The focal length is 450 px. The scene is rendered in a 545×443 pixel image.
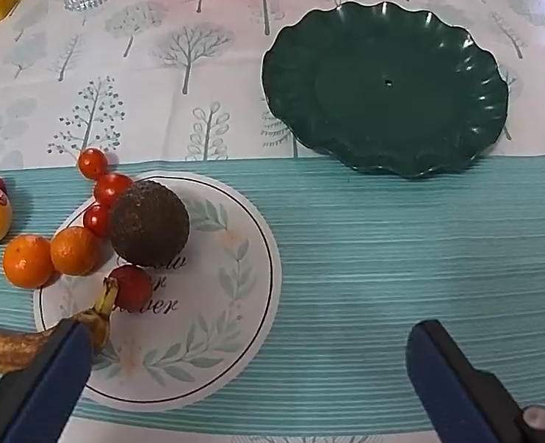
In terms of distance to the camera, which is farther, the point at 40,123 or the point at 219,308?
the point at 40,123

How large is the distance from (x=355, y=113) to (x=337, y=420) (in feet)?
0.863

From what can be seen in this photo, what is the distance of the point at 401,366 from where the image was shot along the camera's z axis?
292 mm

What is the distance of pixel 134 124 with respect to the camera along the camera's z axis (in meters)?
0.425

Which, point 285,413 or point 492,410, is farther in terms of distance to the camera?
point 285,413

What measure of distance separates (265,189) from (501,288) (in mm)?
209

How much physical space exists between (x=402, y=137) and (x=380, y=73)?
0.086 meters

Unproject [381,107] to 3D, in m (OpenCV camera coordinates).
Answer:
(0.103, -0.105, 0.401)

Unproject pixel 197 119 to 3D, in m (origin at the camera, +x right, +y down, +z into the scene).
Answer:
(-0.072, -0.098, 0.421)

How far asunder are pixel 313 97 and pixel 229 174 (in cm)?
11.0

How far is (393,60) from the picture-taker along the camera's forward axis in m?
0.432

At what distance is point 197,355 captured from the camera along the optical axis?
307mm

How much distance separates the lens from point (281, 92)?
40.0 centimetres

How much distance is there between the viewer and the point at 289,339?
30.9 cm

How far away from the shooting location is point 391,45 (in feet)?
1.455

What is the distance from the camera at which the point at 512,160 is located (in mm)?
371

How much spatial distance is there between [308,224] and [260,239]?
0.040 meters

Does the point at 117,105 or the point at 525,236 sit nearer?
the point at 525,236

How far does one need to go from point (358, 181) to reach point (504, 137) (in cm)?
15.9

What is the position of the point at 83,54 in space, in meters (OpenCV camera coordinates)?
(-0.235, -0.207, 0.495)

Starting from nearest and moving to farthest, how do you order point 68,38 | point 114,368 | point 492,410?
point 492,410 → point 114,368 → point 68,38

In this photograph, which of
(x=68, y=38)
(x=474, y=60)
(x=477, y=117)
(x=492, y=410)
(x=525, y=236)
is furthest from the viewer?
(x=68, y=38)

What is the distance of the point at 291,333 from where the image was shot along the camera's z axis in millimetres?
311
